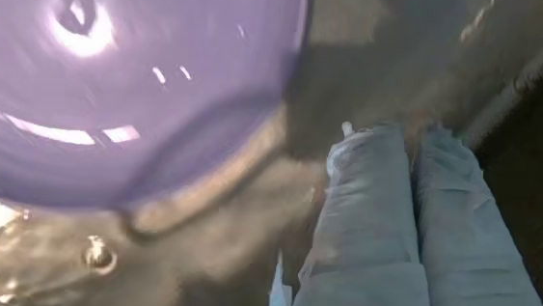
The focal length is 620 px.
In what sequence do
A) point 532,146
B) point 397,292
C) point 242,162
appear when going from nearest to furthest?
point 397,292
point 532,146
point 242,162

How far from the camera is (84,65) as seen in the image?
0.319 m

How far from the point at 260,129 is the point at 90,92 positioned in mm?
88

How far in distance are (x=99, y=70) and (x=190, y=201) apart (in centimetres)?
8.3

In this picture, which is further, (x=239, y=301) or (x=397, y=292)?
(x=239, y=301)

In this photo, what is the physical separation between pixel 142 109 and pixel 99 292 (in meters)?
0.104

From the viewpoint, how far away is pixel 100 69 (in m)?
0.320

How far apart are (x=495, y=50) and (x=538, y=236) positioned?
0.439 ft

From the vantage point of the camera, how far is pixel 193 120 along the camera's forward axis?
0.334 m

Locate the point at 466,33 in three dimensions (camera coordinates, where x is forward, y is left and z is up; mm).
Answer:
(330, -106, 65)

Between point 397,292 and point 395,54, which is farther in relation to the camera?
point 395,54

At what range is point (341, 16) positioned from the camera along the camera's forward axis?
0.324 metres

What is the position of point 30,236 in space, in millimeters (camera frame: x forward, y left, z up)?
(337, 124, -44)

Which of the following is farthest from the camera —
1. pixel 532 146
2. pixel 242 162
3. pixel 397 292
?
pixel 242 162

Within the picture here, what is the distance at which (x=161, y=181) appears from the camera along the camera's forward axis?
332mm

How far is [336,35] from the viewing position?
1.072 ft

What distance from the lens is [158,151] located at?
1.092 feet

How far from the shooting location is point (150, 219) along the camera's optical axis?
0.347m

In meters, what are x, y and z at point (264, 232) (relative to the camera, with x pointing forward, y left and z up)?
(0.354, 0.003, -0.045)

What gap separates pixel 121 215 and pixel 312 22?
145 mm

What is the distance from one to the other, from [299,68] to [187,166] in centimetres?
7.8

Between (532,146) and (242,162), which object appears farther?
(242,162)

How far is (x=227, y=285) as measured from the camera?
35.6cm
